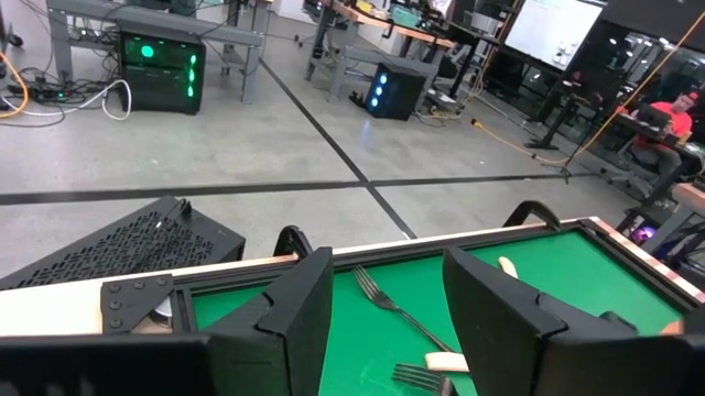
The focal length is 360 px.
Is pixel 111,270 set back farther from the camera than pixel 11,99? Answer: nope
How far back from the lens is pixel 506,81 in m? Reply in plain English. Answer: Along the camera's viewing axis, pixel 506,81 is 5.21 m out.
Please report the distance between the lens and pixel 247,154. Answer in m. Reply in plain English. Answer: Seen from the camera, pixel 247,154 lies at a depth of 2.14 m.
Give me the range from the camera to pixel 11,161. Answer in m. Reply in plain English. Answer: The image puts pixel 11,161 at a depth of 1.52 m.
